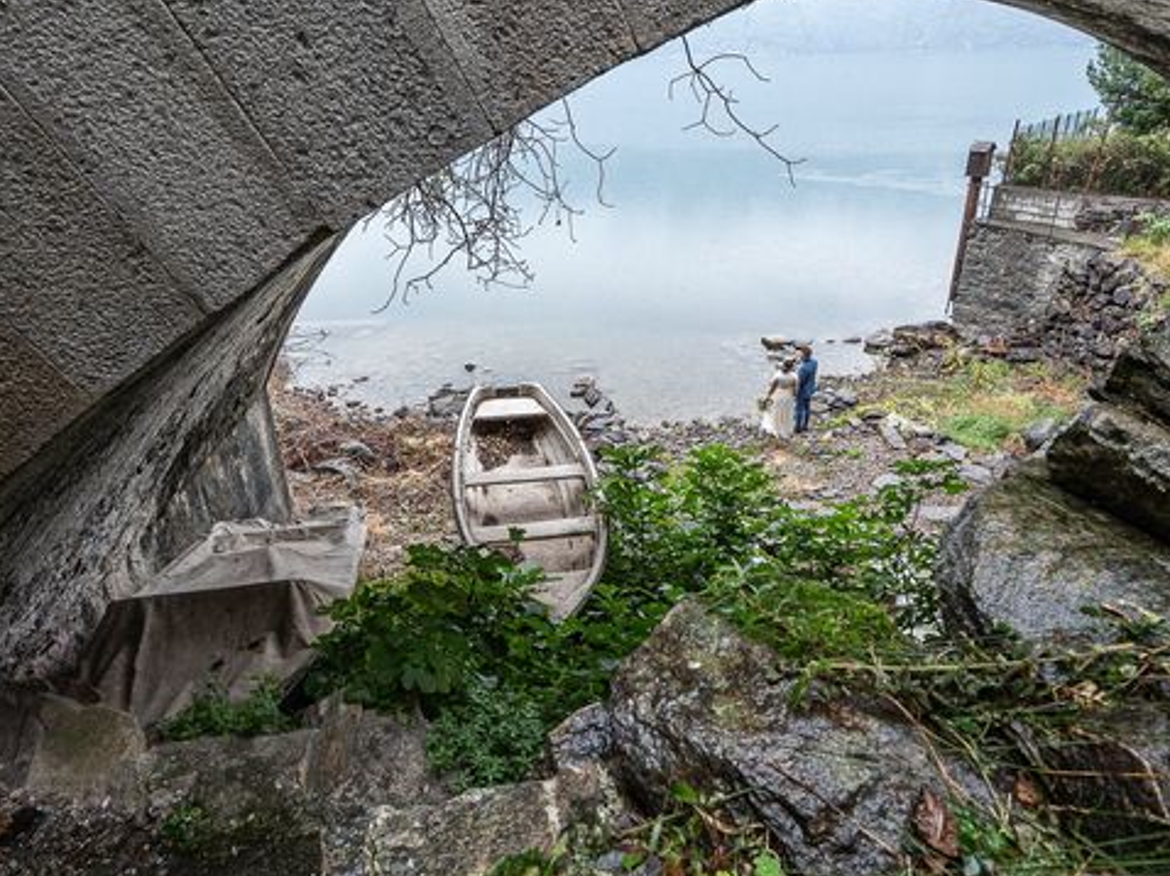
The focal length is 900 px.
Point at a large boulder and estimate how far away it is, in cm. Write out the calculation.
Pixel: (769, 747)
Opposite edges: (622, 666), (906, 825)
Apparent span = sqrt((906 - 622)^2 + (825 - 666)^2) = 325 px
True span: about 100.2 cm
Depth = focal length * true span / apparent span = 900 * 100.2 / 325 = 277.5 cm
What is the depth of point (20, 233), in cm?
289.8
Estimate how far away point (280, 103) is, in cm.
285.2
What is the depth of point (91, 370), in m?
3.01
